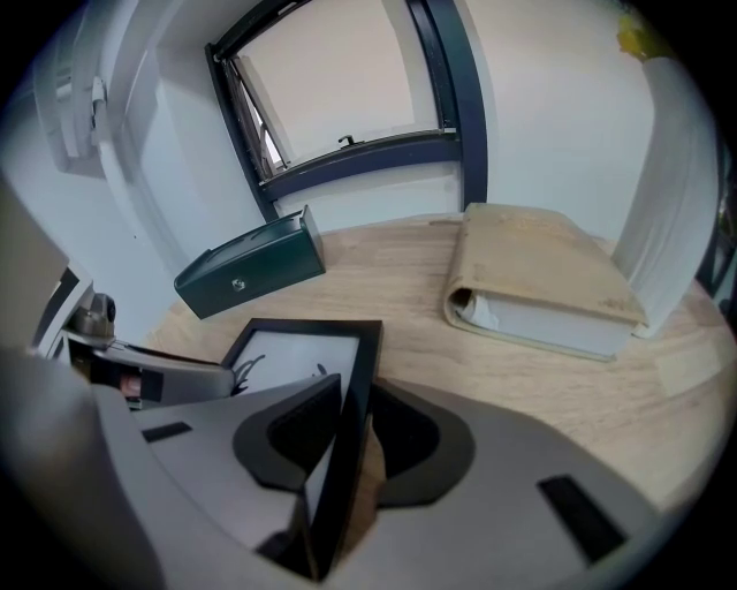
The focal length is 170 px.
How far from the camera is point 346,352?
0.415ft

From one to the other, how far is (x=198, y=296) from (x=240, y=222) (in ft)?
2.046

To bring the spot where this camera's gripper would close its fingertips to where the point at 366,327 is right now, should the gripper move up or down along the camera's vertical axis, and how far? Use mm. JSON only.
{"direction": "up", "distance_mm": 28}

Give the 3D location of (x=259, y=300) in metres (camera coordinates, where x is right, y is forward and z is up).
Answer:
(-0.147, 0.232, -0.007)

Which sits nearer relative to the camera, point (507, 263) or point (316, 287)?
point (507, 263)

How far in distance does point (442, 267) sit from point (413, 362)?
121 millimetres

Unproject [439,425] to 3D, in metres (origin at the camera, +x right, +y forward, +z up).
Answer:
(0.030, 0.054, -0.050)

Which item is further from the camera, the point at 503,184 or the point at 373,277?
the point at 503,184

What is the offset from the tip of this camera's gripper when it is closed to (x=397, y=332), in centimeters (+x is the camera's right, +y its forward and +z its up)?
(3.7, 3.4, 2.3)

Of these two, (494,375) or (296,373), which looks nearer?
(494,375)

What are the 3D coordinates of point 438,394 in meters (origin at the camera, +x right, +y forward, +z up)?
(0.041, 0.081, -0.053)

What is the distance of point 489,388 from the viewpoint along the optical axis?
0.086m

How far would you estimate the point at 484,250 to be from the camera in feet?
0.405

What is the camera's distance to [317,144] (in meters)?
0.654

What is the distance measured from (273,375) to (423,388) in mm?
112

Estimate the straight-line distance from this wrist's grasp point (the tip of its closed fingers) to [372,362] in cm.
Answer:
2.0

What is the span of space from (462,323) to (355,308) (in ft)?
0.325

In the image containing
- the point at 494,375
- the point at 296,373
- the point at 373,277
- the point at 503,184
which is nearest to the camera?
the point at 494,375

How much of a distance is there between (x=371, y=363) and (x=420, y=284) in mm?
102

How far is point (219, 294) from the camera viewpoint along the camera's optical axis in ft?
0.715

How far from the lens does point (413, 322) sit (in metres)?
0.144

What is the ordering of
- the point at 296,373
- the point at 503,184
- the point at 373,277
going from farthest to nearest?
the point at 503,184, the point at 373,277, the point at 296,373

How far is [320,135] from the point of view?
2.020ft

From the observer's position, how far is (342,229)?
37.4 centimetres

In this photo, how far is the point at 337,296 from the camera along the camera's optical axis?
0.641ft

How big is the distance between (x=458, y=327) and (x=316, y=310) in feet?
0.460

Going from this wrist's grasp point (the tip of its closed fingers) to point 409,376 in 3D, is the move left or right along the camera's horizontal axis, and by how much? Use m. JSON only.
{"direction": "right", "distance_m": 0.040}
